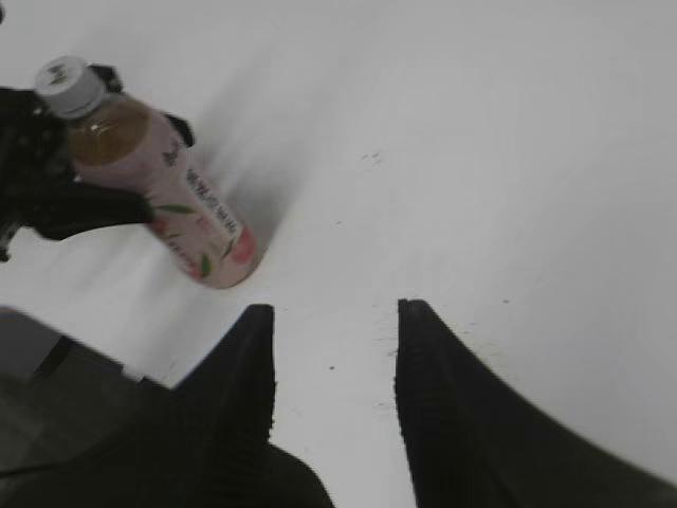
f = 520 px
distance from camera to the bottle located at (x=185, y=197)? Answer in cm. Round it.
approximately 36 centimeters
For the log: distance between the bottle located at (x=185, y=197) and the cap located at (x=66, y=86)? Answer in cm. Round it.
approximately 10 centimeters
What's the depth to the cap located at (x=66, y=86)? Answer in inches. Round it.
approximately 11 inches
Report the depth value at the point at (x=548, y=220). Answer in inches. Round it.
approximately 17 inches
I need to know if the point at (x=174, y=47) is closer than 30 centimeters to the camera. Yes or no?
no
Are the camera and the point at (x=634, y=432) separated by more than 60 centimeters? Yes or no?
no
